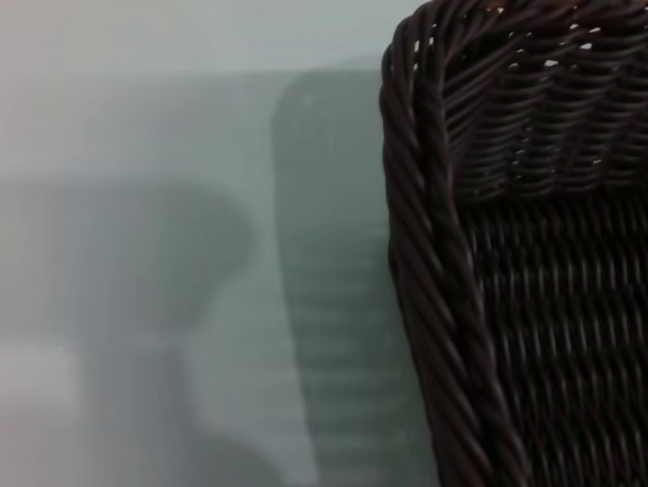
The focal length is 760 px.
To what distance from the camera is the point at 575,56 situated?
30.4 centimetres

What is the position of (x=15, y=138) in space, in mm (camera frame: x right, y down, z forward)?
(-130, -44, 319)

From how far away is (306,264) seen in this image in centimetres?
33.2

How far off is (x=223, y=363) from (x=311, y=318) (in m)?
0.04

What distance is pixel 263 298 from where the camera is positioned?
32.1 centimetres

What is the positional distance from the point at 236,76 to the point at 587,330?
0.20 m

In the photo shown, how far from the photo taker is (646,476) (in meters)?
0.34

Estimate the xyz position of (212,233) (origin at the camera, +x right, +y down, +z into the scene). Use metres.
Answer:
(-0.048, -0.004, 0.326)

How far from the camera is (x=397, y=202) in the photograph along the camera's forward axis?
0.750ft

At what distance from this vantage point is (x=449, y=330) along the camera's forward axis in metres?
0.21

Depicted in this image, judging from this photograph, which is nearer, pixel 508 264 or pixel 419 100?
pixel 419 100

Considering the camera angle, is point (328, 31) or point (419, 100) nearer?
point (419, 100)

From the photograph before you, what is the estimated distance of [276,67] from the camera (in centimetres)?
36.5

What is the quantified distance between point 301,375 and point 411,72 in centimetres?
13.5

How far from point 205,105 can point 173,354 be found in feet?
0.38

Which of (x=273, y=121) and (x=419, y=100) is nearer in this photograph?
(x=419, y=100)

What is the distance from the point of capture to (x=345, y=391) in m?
0.32

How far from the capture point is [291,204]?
0.34 m

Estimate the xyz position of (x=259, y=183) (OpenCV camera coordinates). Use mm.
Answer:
(-29, -27, 340)

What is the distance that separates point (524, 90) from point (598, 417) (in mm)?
149

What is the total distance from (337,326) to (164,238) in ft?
0.27
